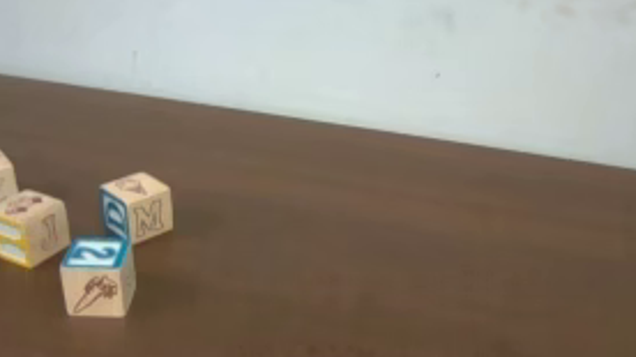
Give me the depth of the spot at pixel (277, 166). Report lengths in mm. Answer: About 566 millimetres from the camera.
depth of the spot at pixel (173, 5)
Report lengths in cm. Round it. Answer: Somewhere near 64 centimetres.
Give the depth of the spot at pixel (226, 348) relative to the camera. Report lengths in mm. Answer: The camera is 374 millimetres from the spot at pixel (226, 348).
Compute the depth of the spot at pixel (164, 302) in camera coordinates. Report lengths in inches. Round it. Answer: 16 inches or so.
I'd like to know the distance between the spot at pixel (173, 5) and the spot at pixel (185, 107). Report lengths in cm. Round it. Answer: My estimate is 8 centimetres.
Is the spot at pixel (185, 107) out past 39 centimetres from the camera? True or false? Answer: true
